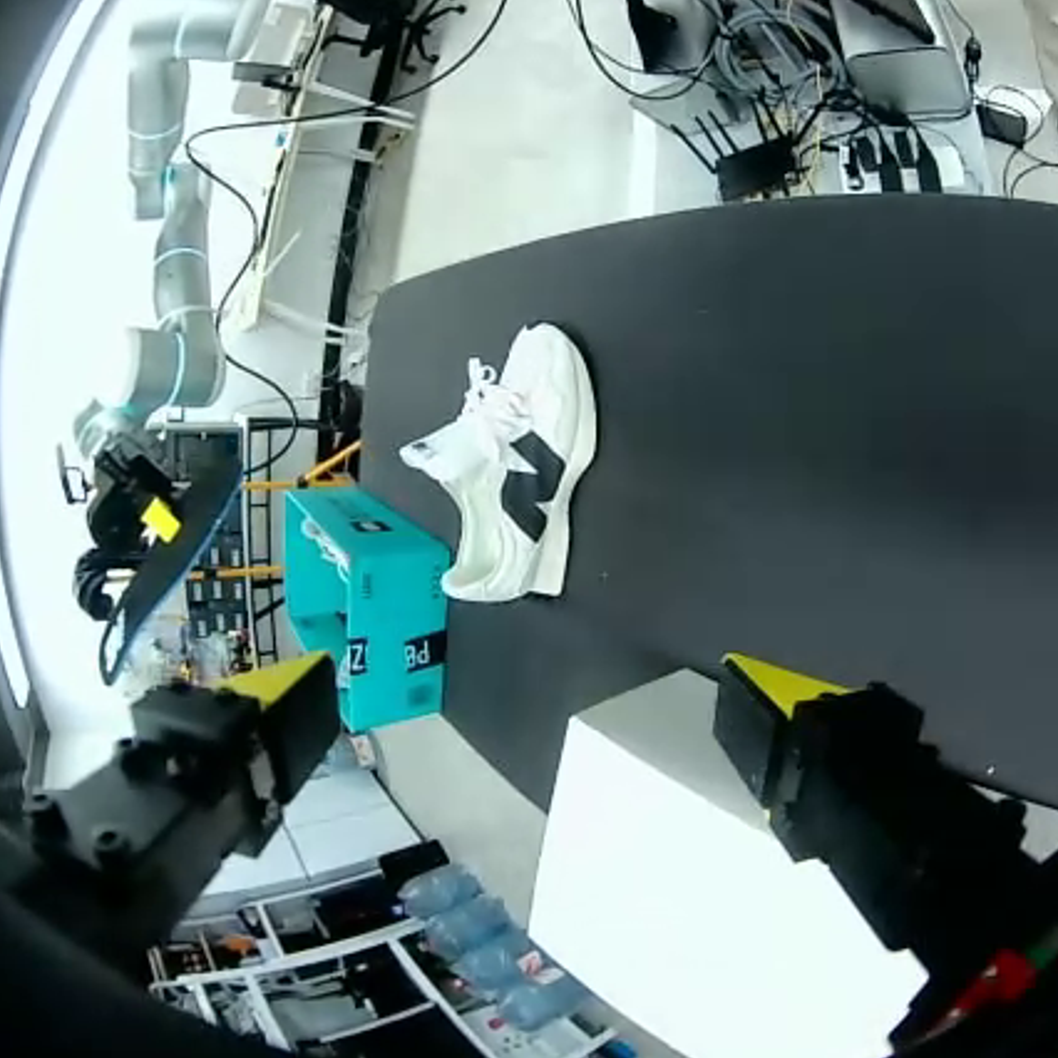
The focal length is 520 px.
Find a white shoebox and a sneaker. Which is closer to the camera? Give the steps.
White shoebox: at (671, 902), depth ≈ 25.4 cm
Sneaker: at (512, 460), depth ≈ 49.4 cm
Depths: 25.4 < 49.4
Answer: white shoebox
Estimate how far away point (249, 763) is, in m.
0.068
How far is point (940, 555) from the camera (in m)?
0.262
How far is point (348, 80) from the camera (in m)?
2.881
